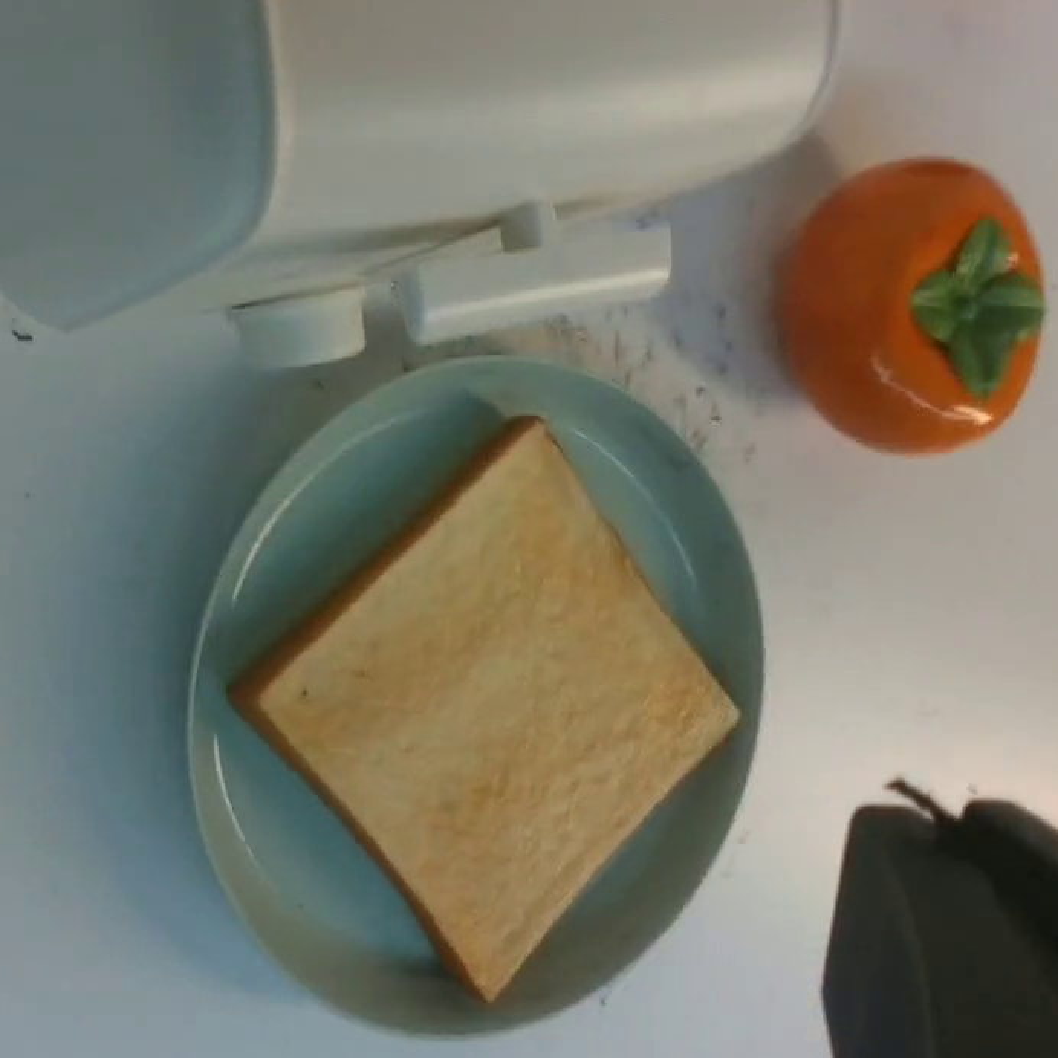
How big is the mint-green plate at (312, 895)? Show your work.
Real span: about 19.0 cm
Edges: (408, 1030), (541, 365)
Span in the image = sqrt((541 - 408)^2 + (1030 - 365)^2) = 678 px
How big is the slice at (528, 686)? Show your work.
Real span: about 11.0 cm
Edges: (362, 843), (642, 580)
Span in the image = sqrt((642 - 362)^2 + (843 - 580)^2) = 384 px
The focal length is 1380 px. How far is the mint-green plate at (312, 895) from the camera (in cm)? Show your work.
Distance from the camera = focal length * real span / span in the image = 1380 * 19.0 / 678 = 38.7 cm
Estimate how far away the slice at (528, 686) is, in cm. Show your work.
Distance from the camera = focal length * real span / span in the image = 1380 * 11.0 / 384 = 39.5 cm
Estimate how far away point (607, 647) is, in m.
0.389
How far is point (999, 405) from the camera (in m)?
0.422
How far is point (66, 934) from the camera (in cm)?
35.3
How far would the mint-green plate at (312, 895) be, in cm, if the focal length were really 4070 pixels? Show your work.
Distance from the camera = focal length * real span / span in the image = 4070 * 19.0 / 678 = 114.1 cm
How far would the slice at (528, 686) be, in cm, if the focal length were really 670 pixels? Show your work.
Distance from the camera = focal length * real span / span in the image = 670 * 11.0 / 384 = 19.2 cm
